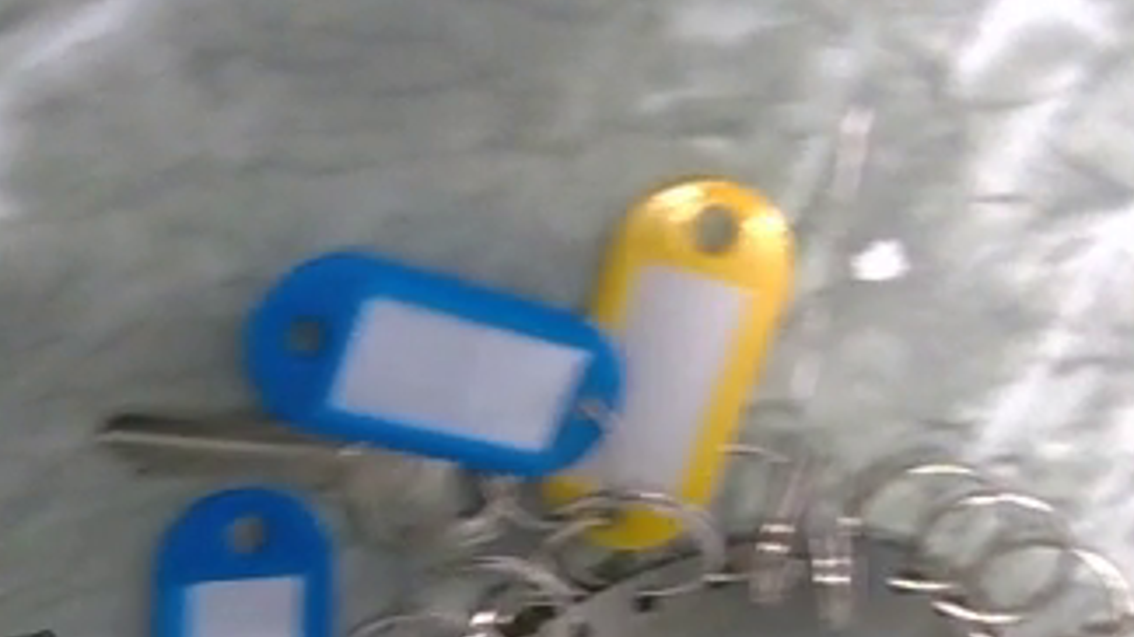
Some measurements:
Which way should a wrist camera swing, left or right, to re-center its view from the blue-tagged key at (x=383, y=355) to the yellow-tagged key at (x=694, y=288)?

right

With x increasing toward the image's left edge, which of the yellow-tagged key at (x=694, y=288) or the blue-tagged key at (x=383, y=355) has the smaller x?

the yellow-tagged key

